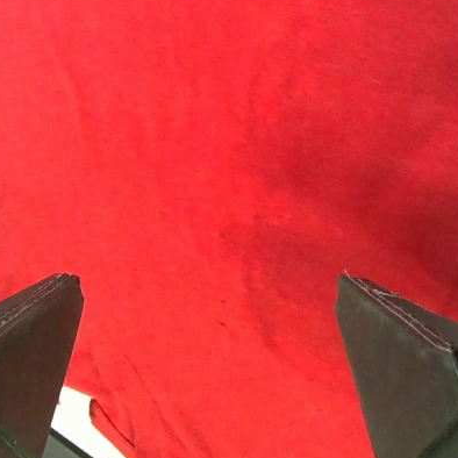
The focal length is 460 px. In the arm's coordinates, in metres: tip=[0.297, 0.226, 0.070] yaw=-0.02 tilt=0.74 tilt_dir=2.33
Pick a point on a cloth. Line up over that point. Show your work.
Cloth: at (205, 121)
Spot straight below the gripper: (279, 205)
Error right in the picture ~ -0.040 m
Error up in the picture ~ 0.031 m
Picture right, in the arm's axes = (cos(yaw), sin(yaw)) = (cos(-0.02), sin(-0.02)) = (1.000, -0.020)
Picture up, in the arm's axes = (-sin(yaw), cos(yaw)) = (0.020, 1.000)
Move = error right * picture right + error up * picture up = -0.040 * (1.000, -0.020) + 0.031 * (0.020, 1.000) = (-0.039, 0.032) m
Goal = tip + move = (0.297, 0.226) + (-0.039, 0.032) = (0.258, 0.258) m
Distance to move = sqrt((-0.039)**2 + 0.032**2) = 0.050 m
Lined up before the move (within 0.02 m)? 0.050 >= 0.02, so no
